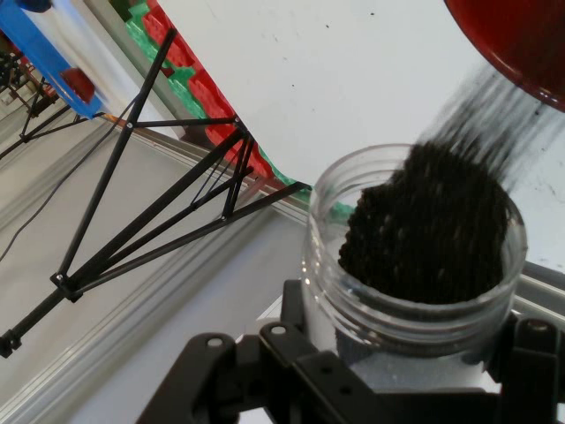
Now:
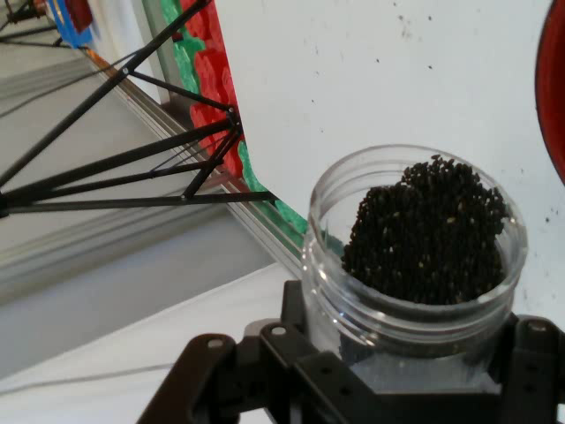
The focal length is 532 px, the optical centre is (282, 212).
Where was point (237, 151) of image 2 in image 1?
[260, 154]
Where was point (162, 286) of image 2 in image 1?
[242, 303]
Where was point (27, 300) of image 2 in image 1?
[132, 359]
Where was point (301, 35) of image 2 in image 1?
[256, 32]
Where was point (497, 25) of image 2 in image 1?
out of view
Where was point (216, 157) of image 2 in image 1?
[240, 170]
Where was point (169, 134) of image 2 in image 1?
[196, 161]
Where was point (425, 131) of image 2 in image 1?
[396, 75]
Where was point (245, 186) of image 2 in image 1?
[281, 183]
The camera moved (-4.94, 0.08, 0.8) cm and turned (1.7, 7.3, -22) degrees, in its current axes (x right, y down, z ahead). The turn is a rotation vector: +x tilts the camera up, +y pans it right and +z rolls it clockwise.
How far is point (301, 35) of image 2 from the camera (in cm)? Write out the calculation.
Match in image 1: (256, 32)
Lens distortion: small
With the camera's turn undone = (256, 32) rotated by (-1.7, -7.3, 22) degrees = (256, 39)
Shift in x = 256 - 301 = -45 px
Pixels from centre = 256 - 282 = -26 px
Depth = (focal length * move right - pixels from centre * move ahead) / shift = (532 * (-4.94) - (-26) * 0.8) / (-45) = (-2628.08 - (-20.8)) / (-45) = -2607.28 / (-45) = 57.9 cm
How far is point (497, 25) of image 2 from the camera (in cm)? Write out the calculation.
Match in image 1: out of view, so can't triangulate
Estimated depth ~ 34.5 cm
